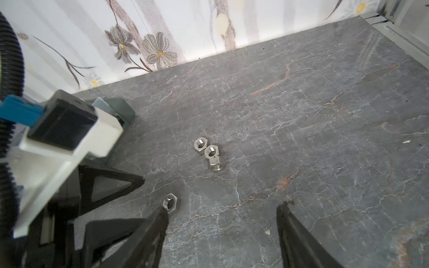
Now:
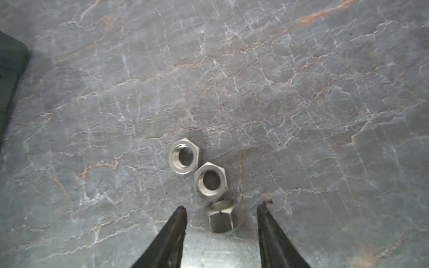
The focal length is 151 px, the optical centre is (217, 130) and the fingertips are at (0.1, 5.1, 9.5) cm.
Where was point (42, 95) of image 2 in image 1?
[137, 131]
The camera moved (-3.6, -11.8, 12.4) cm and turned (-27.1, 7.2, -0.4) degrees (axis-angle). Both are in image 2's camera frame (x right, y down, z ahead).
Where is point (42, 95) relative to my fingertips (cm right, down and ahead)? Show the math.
Same point in image 1: (137, 131)
Lens distortion: small
Corrected for the turn = (137, 131) rotated by (27.1, -7.2, 0.4) degrees = (98, 50)
Shift in x = 98 - 42 = 56 px
Pixels from centre = 98 - 217 = -119 px
Depth = (focal length * move right - pixels from centre * move ahead) / shift = (151 * (-3.6) - (-119) * 12.4) / 56 = (-543.6 - (-1475.6)) / 56 = 932 / 56 = 16.6 cm
Right of the camera: about -19.4 cm
Down from the camera: about -3.6 cm
Offset = (right, down, depth) - fingertips = (-19.4, -3.6, 16.6) - (0.1, 5.1, 9.5) = (-19.5, -8.7, 7.1) cm
Between the fingers? no
